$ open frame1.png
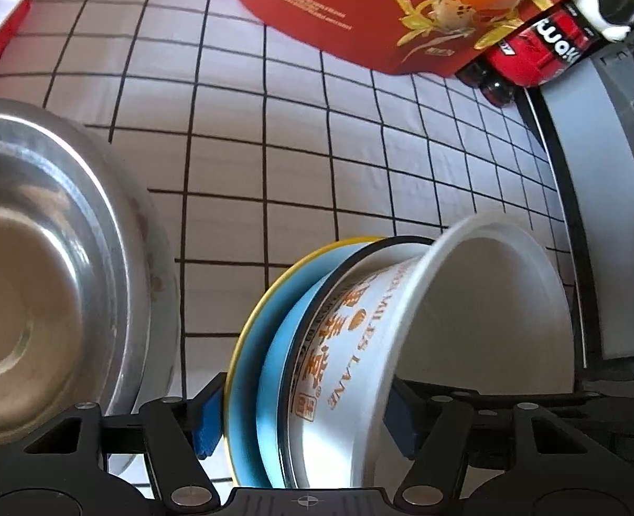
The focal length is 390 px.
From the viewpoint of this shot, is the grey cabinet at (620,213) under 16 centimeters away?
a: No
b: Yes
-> a: No
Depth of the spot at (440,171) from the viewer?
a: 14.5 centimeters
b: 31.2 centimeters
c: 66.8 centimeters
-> b: 31.2 centimeters
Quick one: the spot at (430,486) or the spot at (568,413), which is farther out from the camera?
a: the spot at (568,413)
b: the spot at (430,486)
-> a: the spot at (568,413)
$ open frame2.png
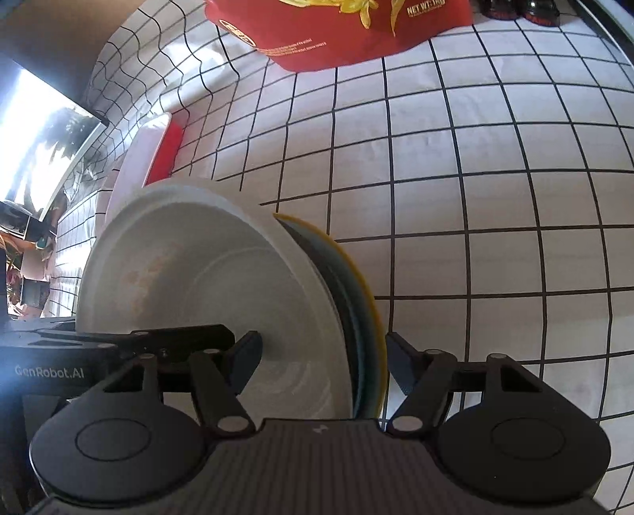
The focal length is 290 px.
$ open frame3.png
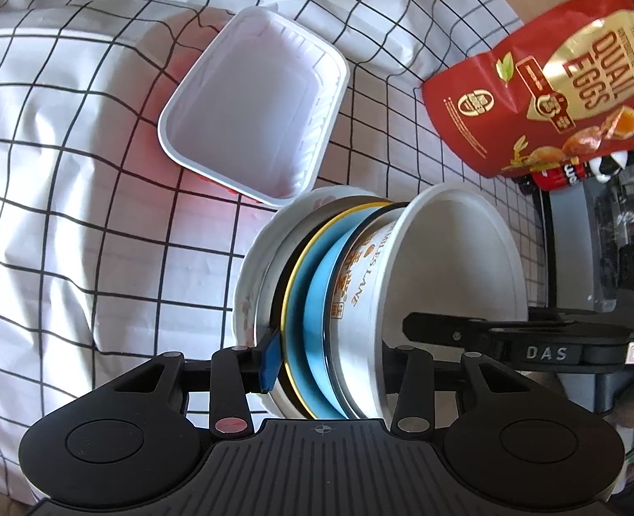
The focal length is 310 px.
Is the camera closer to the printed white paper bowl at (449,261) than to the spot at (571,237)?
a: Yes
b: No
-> a: Yes
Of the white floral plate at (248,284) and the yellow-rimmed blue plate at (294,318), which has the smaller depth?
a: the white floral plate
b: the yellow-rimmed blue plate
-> b: the yellow-rimmed blue plate
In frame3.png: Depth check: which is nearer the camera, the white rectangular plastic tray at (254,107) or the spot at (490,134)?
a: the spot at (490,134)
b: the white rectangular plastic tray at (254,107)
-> b: the white rectangular plastic tray at (254,107)
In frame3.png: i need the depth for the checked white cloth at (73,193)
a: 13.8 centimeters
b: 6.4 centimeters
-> a: 13.8 centimeters
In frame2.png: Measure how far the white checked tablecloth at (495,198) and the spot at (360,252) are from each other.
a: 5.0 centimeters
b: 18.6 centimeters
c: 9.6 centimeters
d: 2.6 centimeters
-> c: 9.6 centimeters
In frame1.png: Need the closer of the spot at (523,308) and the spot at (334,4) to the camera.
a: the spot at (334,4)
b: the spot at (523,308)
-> b: the spot at (523,308)
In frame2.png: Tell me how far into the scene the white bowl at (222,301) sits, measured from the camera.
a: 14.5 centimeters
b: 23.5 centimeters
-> a: 14.5 centimeters
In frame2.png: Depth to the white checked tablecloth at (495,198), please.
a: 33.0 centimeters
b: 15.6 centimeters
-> b: 15.6 centimeters
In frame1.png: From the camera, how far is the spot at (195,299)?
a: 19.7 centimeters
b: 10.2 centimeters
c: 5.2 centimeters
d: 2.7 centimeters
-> a: 19.7 centimeters
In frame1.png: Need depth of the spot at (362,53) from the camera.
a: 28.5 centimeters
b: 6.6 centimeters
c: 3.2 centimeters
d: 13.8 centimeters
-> a: 28.5 centimeters
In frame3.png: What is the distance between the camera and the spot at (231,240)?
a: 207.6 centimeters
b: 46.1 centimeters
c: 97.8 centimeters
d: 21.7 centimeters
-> d: 21.7 centimeters
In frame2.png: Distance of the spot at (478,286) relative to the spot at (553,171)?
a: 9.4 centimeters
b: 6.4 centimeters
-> a: 9.4 centimeters
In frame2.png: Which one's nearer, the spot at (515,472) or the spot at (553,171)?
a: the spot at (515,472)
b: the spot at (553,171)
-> a: the spot at (515,472)
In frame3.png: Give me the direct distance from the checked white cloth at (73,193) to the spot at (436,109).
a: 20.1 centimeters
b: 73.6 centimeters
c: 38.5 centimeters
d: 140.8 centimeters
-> c: 38.5 centimeters
